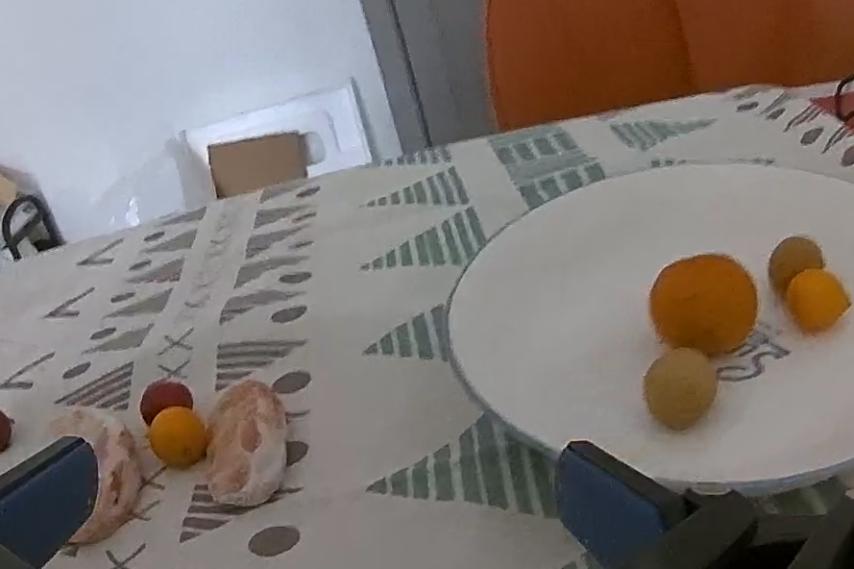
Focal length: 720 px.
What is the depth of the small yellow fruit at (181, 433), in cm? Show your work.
Real span ~ 2.5 cm
Edges: (158, 457), (199, 416)
Span in pixels = sqrt((199 - 158)**2 + (457 - 416)**2) = 58 px
Depth = focal length * real span / span in pixels = 720 * 2.5 / 58 = 31.0 cm
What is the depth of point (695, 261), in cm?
24.3
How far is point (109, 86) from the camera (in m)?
1.770
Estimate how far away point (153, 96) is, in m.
1.776
